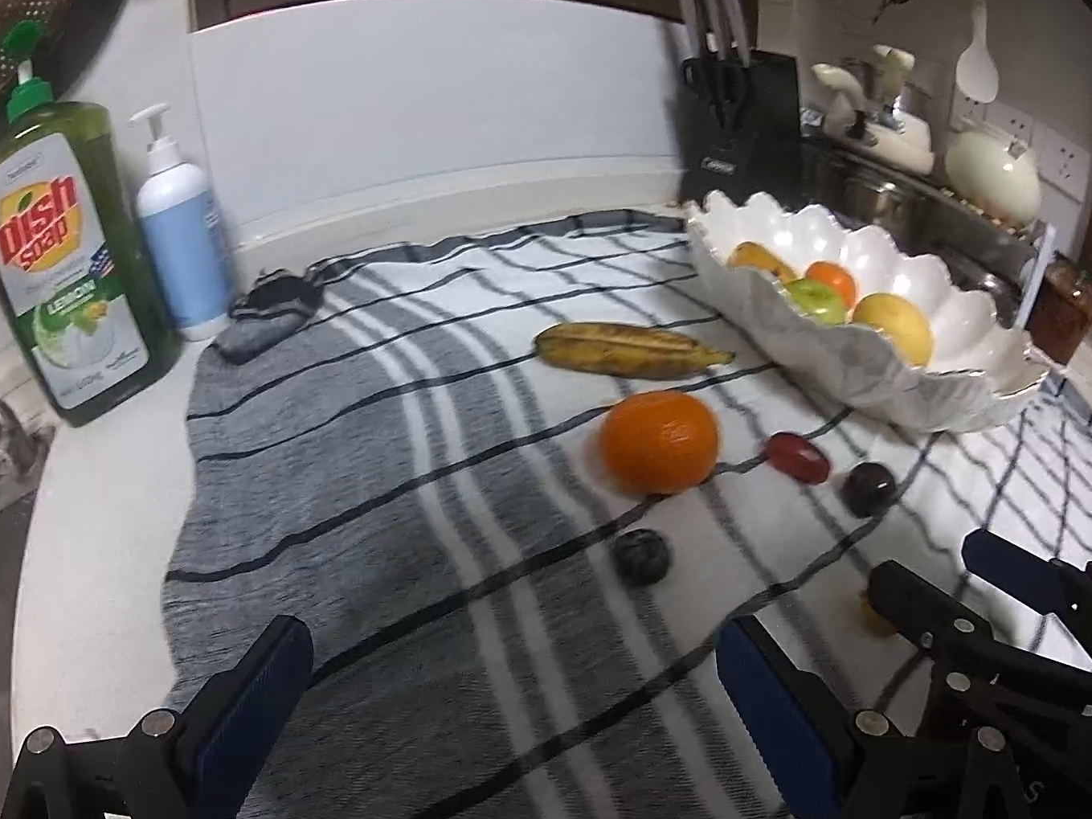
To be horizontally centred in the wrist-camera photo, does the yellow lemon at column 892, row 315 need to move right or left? left
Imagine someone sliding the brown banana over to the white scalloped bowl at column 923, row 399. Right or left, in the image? right
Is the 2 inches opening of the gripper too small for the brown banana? nope
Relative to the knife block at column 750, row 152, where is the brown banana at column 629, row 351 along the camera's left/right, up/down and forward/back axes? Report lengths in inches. left by 8 inches, down by 11 inches, back by 6 inches
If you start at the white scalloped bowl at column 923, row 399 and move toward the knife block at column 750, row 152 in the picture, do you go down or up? up
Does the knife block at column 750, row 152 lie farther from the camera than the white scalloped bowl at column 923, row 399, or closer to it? farther
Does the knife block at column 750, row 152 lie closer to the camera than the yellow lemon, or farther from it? farther
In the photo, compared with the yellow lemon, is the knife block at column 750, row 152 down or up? up
